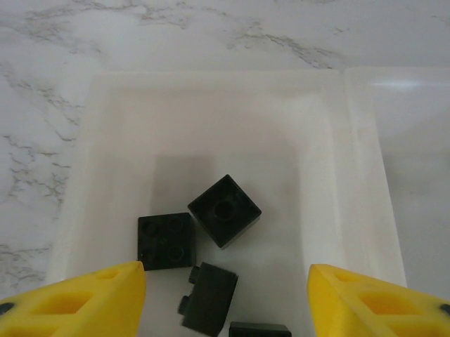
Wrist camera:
> In the approach direction, what's the distance between the fingertips and the marble near (57, 42) (cm)?
20.4
> Please tell me if, in the camera image, the end effector must shift up or down to be aimed at the marble near (57, 42).
up
> So is the marble near (57, 42) left of the fingers, or right of them?
left
